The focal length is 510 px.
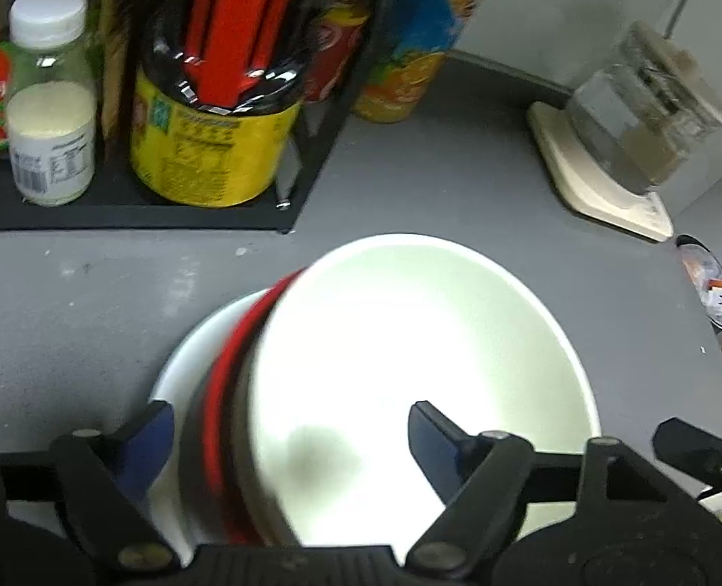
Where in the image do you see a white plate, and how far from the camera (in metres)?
(183, 373), 0.239 metres

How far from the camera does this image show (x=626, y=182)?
1.630 ft

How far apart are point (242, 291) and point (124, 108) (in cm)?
14.1

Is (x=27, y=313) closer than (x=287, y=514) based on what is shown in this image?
No

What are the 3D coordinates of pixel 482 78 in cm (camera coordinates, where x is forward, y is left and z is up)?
(53.4, -14.6, 24.5)

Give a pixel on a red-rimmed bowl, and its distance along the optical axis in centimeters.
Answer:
[224,413], 15.5 centimeters

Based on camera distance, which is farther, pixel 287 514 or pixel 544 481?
pixel 287 514

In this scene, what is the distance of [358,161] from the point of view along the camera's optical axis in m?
0.415

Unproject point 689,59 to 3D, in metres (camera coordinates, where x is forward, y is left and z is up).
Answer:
(0.415, -0.366, 0.245)

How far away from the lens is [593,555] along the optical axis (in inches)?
2.32

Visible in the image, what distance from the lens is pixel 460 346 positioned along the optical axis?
22.3 cm

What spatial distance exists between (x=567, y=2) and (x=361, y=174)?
0.337m

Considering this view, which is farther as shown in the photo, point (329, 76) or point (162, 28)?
point (329, 76)

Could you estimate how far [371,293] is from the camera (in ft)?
0.663

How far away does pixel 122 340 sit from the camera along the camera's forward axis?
260mm

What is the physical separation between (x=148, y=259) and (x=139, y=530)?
0.256 metres

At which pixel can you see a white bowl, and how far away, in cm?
[420, 366], 22.1 cm

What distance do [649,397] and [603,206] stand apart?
212 millimetres

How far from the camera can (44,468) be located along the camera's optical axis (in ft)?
0.258

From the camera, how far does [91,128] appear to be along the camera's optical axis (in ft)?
0.814
